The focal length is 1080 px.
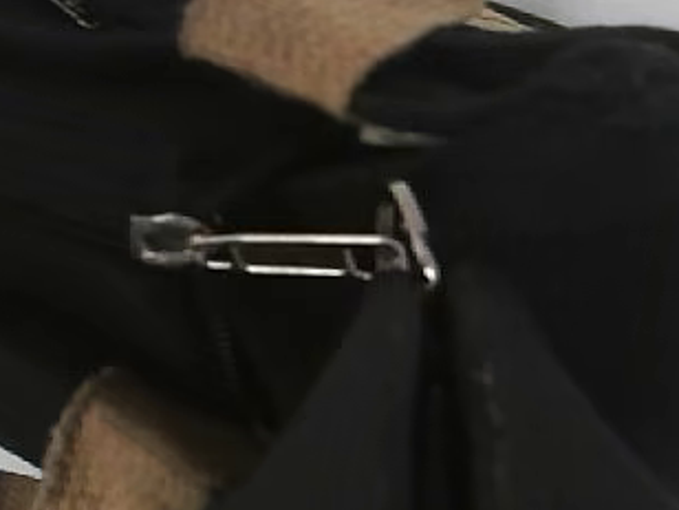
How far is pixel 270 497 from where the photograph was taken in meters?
0.080

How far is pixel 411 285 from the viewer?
0.377ft

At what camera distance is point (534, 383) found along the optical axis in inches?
3.69

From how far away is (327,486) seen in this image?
8.0 centimetres

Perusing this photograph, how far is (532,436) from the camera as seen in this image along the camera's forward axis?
86 mm

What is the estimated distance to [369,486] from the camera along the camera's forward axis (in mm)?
80

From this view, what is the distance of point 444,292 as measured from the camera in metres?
0.114

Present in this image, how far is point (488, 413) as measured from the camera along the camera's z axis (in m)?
0.089
